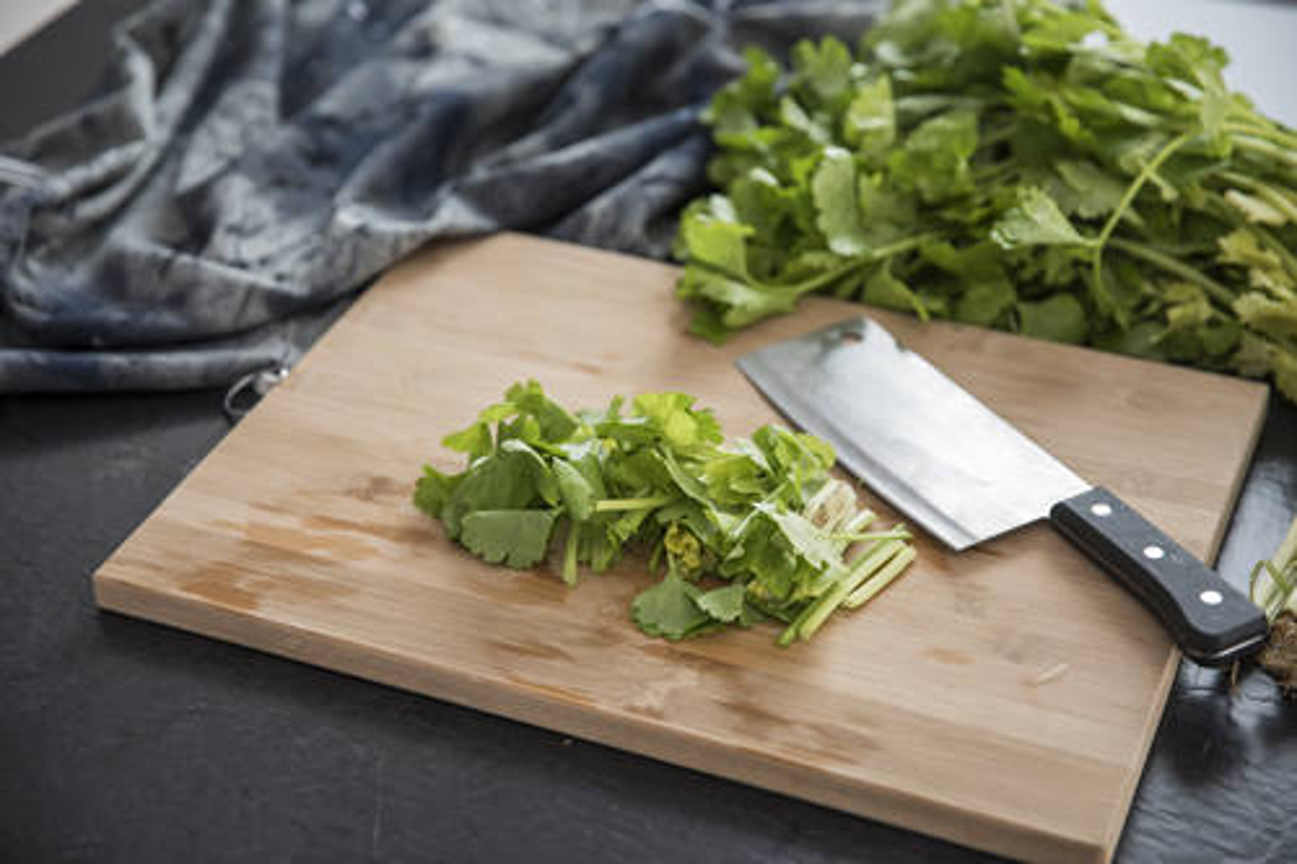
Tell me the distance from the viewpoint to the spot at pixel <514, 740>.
Approximately 0.874 m.
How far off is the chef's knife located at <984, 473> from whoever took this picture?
Approximately 0.951 m.
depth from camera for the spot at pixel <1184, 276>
Approximately 1.052 m.
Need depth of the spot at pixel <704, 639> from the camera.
Approximately 0.882 m.
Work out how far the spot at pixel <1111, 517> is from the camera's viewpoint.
Approximately 0.916 m.
